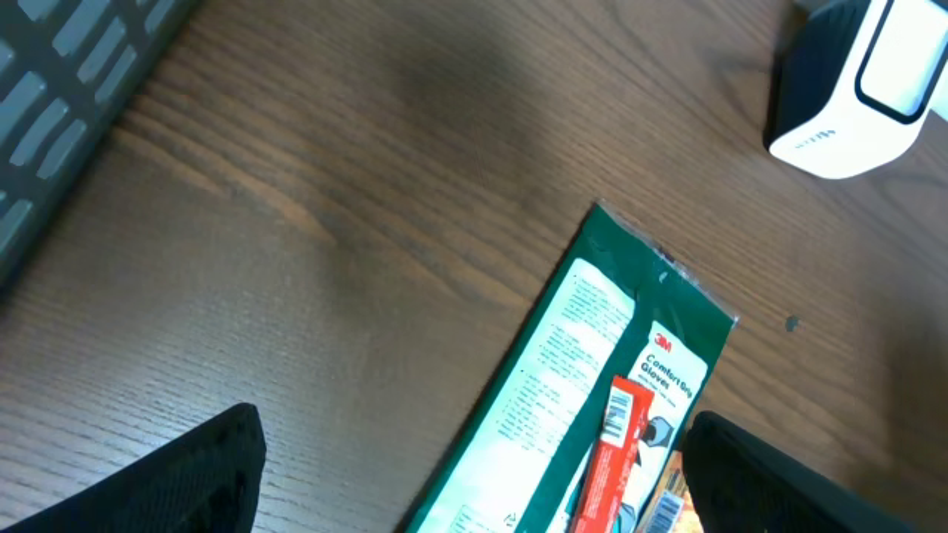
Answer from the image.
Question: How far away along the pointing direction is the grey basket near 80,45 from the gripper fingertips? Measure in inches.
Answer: Around 4.1 inches forward.

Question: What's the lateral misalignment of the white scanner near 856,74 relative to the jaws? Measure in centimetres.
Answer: 26.5 centimetres to the right to line up with the white scanner near 856,74.

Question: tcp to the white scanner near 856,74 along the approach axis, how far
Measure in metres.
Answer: Something like 0.287 metres.

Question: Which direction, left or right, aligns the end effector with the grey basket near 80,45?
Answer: For the grey basket near 80,45, it's left.

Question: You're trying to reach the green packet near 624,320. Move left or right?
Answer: From what I can see, right.

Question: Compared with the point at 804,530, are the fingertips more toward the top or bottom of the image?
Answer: The fingertips are nearer the top of the image than the point at 804,530.

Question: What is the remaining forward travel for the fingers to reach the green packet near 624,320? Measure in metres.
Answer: Around 0.193 metres to go.

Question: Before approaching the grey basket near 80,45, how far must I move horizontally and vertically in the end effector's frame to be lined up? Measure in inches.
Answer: To line the gripper up with the grey basket near 80,45 in its own frame, it should move 5.2 inches to the left and 2.7 inches up.

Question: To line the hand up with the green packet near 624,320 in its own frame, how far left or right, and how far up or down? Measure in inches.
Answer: The alignment correction needed for the green packet near 624,320 in the gripper frame is 3.7 inches to the right and 3.7 inches down.

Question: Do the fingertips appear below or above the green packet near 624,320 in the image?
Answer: In the image, the fingertips are below the green packet near 624,320.

